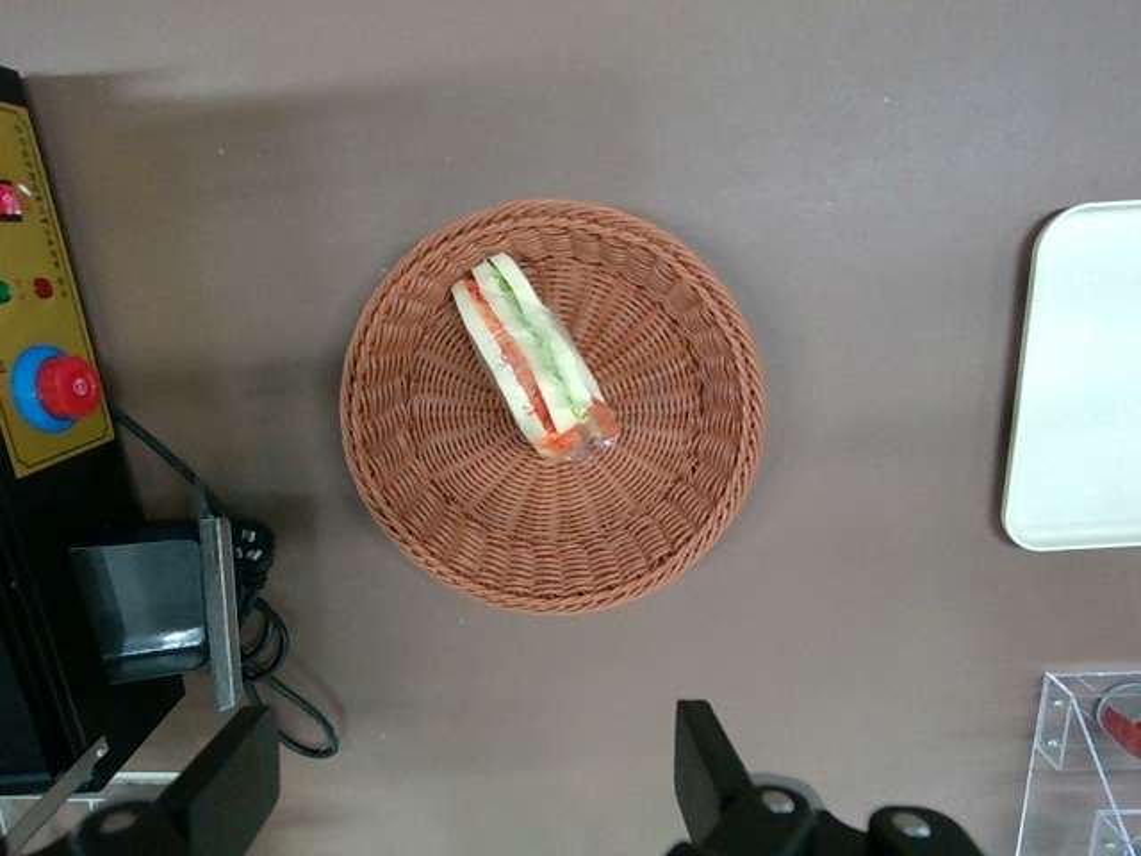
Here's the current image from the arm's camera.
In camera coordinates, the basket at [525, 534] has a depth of 21.5 in.
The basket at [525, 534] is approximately 11.4 in in width.
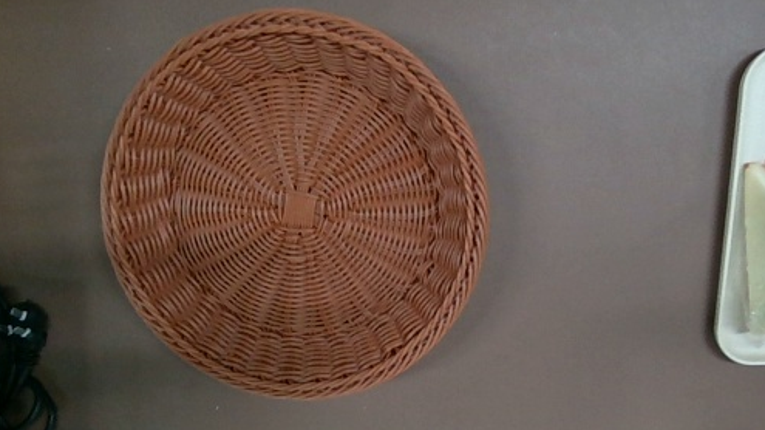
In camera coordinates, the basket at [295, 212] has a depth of 19.4 in.
